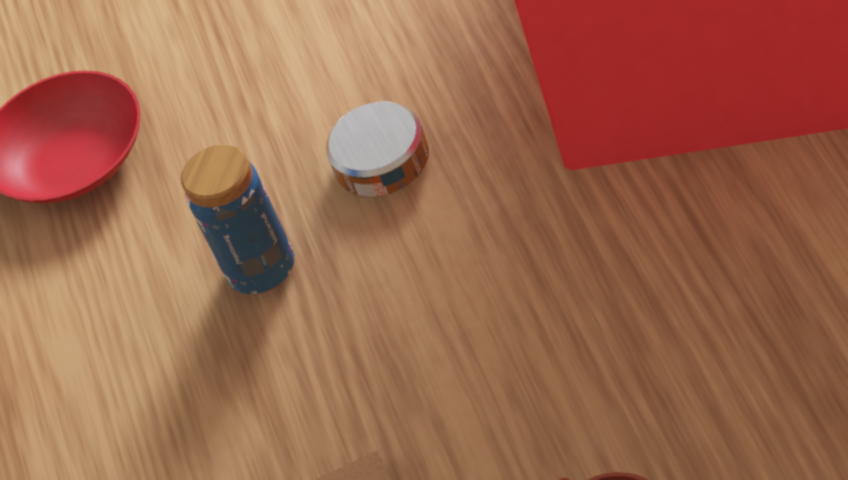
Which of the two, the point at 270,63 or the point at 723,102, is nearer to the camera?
the point at 723,102

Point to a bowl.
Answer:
(66,135)

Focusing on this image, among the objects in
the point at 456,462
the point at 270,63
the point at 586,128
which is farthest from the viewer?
the point at 270,63

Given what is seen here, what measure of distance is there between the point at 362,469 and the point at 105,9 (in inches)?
25.49

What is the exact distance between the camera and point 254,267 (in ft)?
6.12

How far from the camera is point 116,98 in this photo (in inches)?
81.10

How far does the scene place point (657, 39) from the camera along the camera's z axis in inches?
70.06

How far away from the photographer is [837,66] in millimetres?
1800

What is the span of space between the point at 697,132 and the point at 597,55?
4.93 inches

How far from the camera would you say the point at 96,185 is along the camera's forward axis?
198.9 cm

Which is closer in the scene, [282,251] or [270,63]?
[282,251]

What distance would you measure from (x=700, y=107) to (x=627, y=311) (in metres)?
0.18

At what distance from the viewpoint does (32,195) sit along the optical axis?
6.631 ft

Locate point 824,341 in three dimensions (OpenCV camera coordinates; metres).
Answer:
(0.306, 0.078, 1.729)

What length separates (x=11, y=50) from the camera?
217.0 cm

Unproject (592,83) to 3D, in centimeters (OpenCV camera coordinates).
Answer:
(13.5, -12.6, 181.9)

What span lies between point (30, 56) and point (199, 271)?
0.35m

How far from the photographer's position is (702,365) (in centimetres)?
174.3
